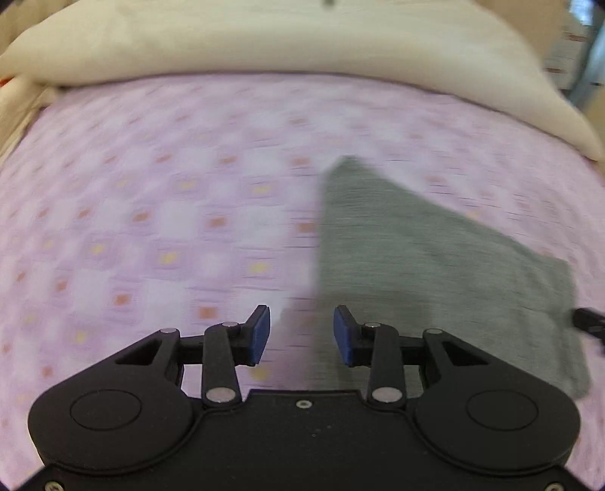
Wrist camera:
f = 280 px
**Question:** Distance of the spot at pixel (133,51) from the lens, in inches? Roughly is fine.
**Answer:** about 15 in

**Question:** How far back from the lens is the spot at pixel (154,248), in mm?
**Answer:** about 213 mm

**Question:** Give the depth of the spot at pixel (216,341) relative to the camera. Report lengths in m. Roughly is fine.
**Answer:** about 0.09 m

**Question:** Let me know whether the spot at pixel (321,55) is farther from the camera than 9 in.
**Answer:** yep

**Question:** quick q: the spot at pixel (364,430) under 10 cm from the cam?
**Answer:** yep

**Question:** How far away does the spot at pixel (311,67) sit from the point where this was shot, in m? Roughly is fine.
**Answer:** about 0.41 m

